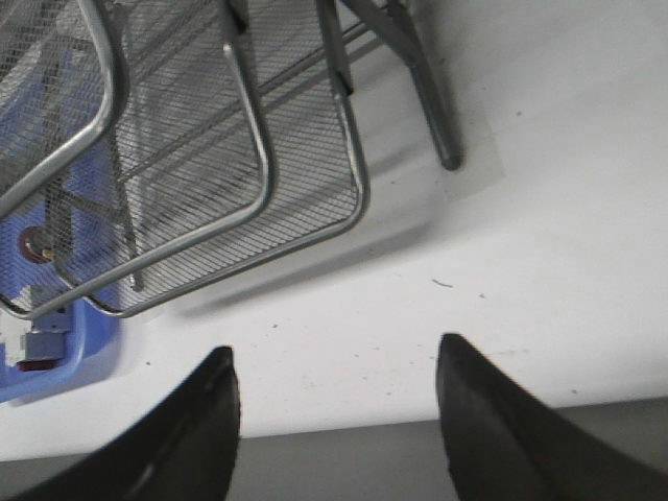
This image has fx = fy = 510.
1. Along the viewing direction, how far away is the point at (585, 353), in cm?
20.9 cm
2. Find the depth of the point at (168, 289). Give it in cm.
34.2 cm
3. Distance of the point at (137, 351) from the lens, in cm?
42.6 cm
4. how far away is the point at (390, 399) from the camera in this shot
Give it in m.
0.262 m
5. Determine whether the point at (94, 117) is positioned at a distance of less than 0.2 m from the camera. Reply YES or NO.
YES
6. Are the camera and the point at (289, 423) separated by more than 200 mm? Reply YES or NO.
YES
